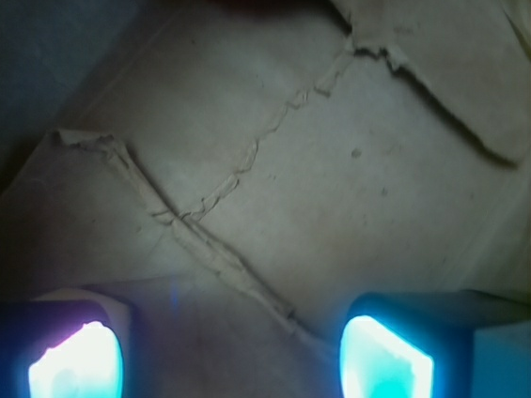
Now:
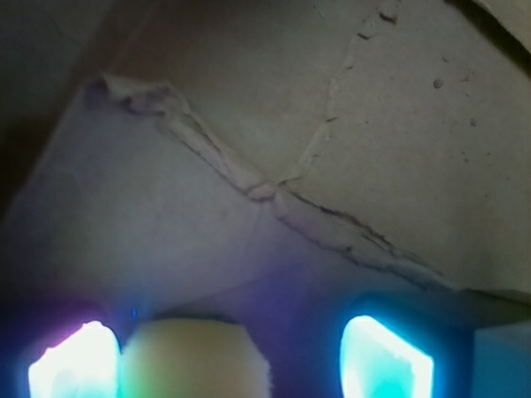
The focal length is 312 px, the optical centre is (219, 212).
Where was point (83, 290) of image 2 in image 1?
[46, 279]
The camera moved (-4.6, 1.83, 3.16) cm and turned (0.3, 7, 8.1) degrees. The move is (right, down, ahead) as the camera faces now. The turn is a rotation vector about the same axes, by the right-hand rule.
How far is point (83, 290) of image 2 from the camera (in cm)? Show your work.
In image 1: (46, 279)
Lens distortion: small
Without the rotation = (46, 279) rotated by (-0.3, -7, -8.1) degrees = (5, 315)
Shift in x = 5 - 83 = -78 px
Pixels from centre = 5 - 219 = -214 px
Depth = (focal length × move right - pixels from centre × move ahead) / shift = (312 × (-4.6) - (-214) × 3.16) / (-78) = (-1435.2 - (-676.24)) / (-78) = -758.96 / (-78) = 9.7 cm
